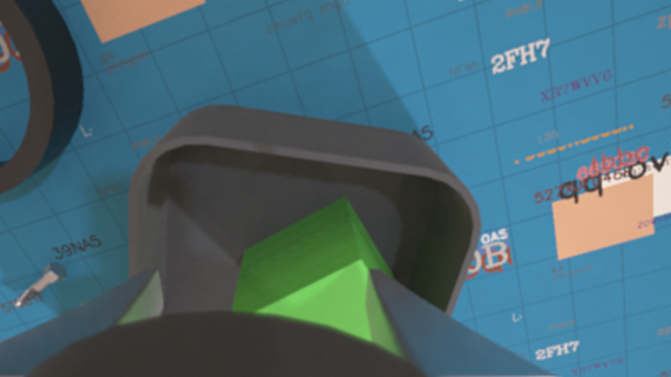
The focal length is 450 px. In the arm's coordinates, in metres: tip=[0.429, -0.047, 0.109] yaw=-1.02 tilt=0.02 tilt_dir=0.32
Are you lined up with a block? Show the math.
Block: pixel (313, 270)
Going straight down, the gripper lands at: (273, 200)
Error right in the image: about 0.016 m
Error up in the image: about -0.006 m
Image right, in the arm's axes = (cos(yaw), sin(yaw)) = (cos(-1.02), sin(-1.02)) = (0.523, -0.852)
Image up, in the arm's axes = (-sin(yaw), cos(yaw)) = (0.852, 0.523)
Move = error right * image right + error up * image up = 0.016 * (0.523, -0.852) + (-0.006) * (0.852, 0.523) = (0.003, -0.017) m
Goal = tip + move = (0.429, -0.047) + (0.003, -0.017) = (0.432, -0.064) m
Distance to move = sqrt(0.003^2 + (-0.017)^2) = 0.017 m
Lined up (within 0.02 m)? 0.017 < 0.02, so yes
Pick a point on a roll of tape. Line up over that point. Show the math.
Roll of tape: pixel (39, 57)
Going straight down, the gripper lands at: (273, 200)
Error right in the image: about -0.072 m
Error up in the image: about 0.060 m
Image right, in the arm's axes = (cos(yaw), sin(yaw)) = (cos(-1.02), sin(-1.02)) = (0.523, -0.852)
Image up, in the arm's axes = (-sin(yaw), cos(yaw)) = (0.852, 0.523)
Move = error right * image right + error up * image up = -0.072 * (0.523, -0.852) + 0.060 * (0.852, 0.523) = (0.013, 0.093) m
Goal = tip + move = (0.429, -0.047) + (0.013, 0.093) = (0.442, 0.046) m
Distance to move = sqrt(0.013^2 + 0.093^2) = 0.094 m
Lined up before the move (within 0.02 m)? 0.094 >= 0.02, so no
